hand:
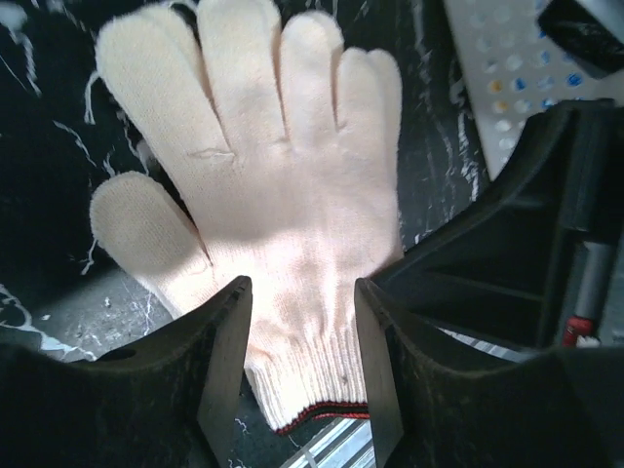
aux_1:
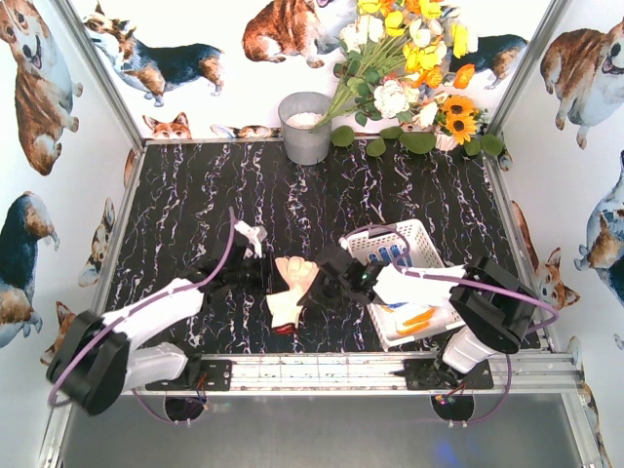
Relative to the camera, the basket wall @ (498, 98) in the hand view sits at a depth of 248 millimeters.
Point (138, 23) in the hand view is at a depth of 138 millimeters.
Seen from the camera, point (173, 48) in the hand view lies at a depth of 146 millimeters.
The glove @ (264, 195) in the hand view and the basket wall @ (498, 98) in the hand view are 178 millimeters apart.
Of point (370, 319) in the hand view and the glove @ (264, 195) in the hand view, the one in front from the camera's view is point (370, 319) in the hand view.
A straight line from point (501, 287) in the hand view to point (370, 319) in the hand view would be 80 millimeters long.
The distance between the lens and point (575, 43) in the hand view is 168 millimeters.
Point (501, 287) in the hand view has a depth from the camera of 161 millimeters.
